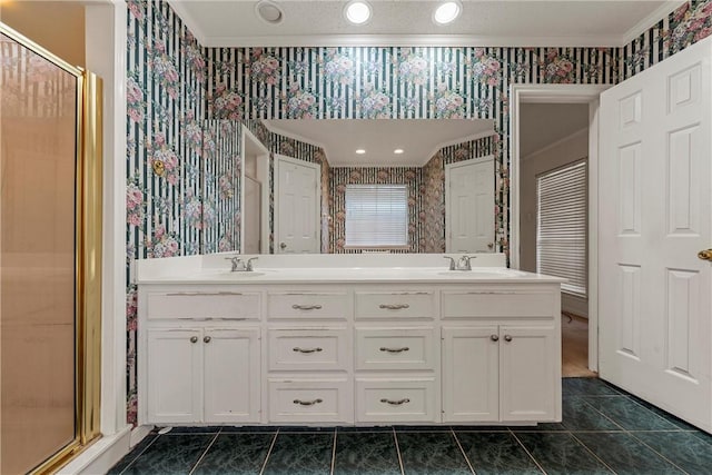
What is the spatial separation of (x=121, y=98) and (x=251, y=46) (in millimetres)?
1051

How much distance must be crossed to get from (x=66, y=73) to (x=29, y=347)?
3.71ft

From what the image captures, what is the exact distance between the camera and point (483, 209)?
7.36ft

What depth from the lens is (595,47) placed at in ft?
7.64

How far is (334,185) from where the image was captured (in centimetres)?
224

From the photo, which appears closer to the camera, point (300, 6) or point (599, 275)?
point (300, 6)

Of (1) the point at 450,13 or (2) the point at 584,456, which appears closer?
(2) the point at 584,456

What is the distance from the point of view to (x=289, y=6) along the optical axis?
2002 mm

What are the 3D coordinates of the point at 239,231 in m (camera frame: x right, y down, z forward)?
(-0.78, -0.04, 2.26)

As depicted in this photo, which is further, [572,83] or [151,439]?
[572,83]

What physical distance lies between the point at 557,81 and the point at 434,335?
1.98m

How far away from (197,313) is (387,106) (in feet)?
5.70

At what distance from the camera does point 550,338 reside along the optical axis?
166 centimetres

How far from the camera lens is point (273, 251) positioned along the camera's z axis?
225 centimetres

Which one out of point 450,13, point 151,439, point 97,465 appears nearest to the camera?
point 97,465

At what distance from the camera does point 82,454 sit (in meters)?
1.43

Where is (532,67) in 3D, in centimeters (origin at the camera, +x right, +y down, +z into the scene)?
(122, -117, 232)

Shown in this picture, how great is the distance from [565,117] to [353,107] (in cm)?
279

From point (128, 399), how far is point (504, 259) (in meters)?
2.28

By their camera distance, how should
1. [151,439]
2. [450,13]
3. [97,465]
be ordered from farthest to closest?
[450,13] → [151,439] → [97,465]

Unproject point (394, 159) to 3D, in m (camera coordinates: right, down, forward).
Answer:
(0.25, -0.52, 2.24)

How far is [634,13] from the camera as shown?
2.09 meters

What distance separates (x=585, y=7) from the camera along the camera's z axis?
2.03m
